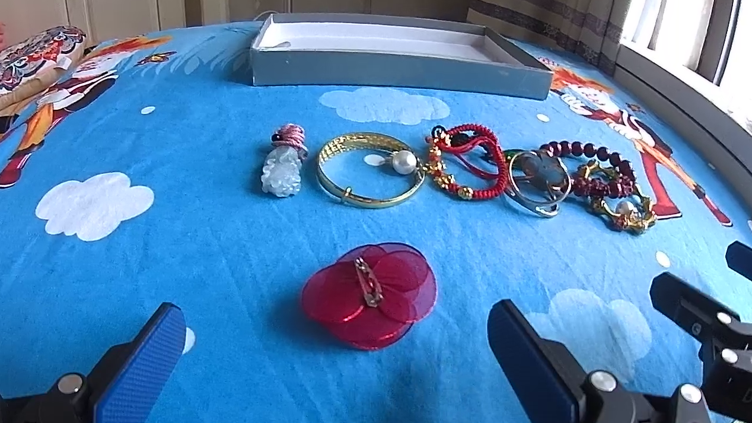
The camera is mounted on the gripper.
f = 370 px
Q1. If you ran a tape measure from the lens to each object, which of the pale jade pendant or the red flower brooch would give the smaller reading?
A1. the red flower brooch

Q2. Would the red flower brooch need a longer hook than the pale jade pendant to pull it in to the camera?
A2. no

